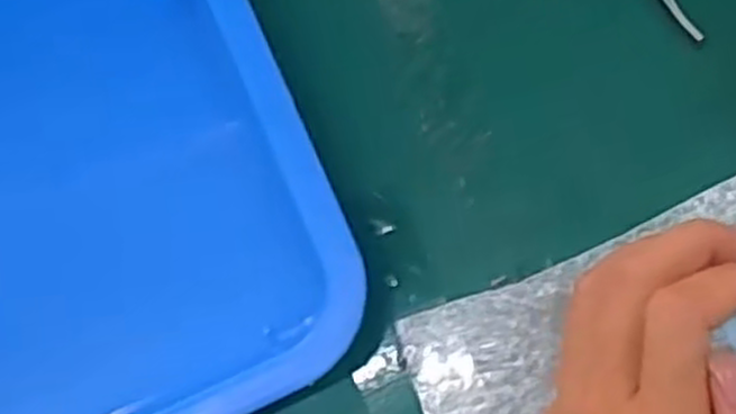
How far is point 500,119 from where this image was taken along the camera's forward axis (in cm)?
35.4

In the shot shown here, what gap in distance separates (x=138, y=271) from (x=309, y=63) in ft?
0.50

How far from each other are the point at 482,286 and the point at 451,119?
0.225ft

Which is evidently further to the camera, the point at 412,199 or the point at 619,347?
the point at 412,199

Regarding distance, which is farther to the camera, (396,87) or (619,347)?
(396,87)

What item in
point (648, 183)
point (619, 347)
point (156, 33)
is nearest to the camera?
point (619, 347)

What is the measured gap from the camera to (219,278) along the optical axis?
0.46 meters

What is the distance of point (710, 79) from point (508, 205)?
0.316ft

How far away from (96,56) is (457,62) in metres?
0.18

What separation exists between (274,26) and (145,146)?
0.11 metres

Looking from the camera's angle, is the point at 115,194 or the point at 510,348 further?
the point at 115,194

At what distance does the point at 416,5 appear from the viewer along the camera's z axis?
1.214 ft

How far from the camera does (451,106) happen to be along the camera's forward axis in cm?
36.0

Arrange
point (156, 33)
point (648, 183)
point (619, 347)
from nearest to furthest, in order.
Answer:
point (619, 347), point (648, 183), point (156, 33)

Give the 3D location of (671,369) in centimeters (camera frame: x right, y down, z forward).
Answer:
(8.8, 4.7, 24.6)

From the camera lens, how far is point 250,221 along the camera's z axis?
44.7 cm

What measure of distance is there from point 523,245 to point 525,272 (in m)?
0.01

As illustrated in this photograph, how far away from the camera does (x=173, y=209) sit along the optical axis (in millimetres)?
456

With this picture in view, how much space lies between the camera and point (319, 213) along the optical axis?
331 millimetres

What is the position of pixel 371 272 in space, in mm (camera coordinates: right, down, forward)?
(3, 26, 355)

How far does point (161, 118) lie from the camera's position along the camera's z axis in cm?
44.9

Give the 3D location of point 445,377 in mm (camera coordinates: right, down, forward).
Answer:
(31, 65, 342)

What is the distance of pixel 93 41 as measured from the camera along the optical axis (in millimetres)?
441
